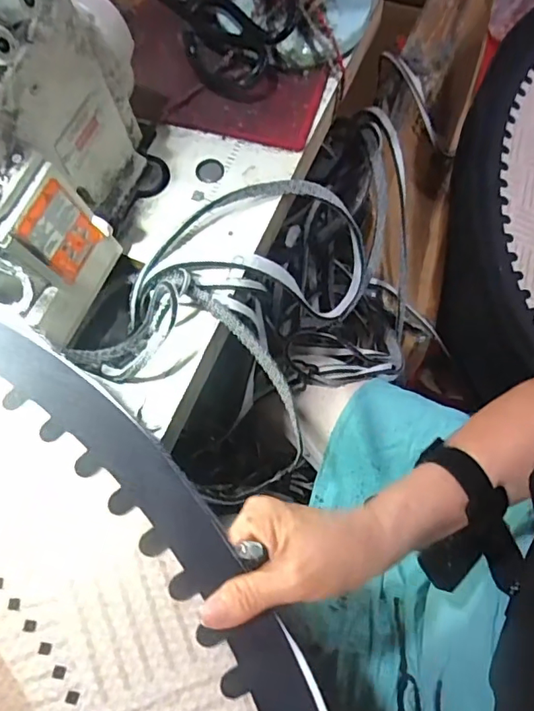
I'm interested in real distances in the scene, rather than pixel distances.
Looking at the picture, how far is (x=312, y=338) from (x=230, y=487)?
0.41 meters

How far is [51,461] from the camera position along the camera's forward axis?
1.035 ft

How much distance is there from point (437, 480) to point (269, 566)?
0.410ft

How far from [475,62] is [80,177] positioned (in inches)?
37.14

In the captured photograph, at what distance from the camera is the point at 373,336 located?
757 millimetres

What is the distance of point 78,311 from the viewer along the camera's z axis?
0.45m

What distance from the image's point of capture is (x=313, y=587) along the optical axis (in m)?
0.28

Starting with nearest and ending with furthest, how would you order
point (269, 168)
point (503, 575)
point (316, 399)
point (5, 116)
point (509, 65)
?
1. point (5, 116)
2. point (503, 575)
3. point (269, 168)
4. point (316, 399)
5. point (509, 65)

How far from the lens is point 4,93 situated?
1.166ft

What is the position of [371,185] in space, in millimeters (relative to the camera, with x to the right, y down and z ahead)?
(133, -210, 669)

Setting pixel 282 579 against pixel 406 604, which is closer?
pixel 282 579

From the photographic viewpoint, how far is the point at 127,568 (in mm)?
295

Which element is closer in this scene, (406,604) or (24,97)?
(24,97)

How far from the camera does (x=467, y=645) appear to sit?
15.83 inches

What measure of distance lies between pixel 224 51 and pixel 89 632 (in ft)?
1.73

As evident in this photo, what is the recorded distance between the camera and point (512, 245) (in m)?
0.77

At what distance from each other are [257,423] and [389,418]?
273mm

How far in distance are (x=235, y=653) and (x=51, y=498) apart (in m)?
0.14

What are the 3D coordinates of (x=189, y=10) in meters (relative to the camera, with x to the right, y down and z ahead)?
(-0.075, -0.343, 0.569)

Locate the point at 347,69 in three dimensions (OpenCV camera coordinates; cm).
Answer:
(8.5, -29.0, 56.0)

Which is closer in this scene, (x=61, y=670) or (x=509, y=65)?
(x=61, y=670)

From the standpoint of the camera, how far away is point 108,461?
31.8cm

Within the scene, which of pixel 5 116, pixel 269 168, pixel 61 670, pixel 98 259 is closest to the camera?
pixel 61 670
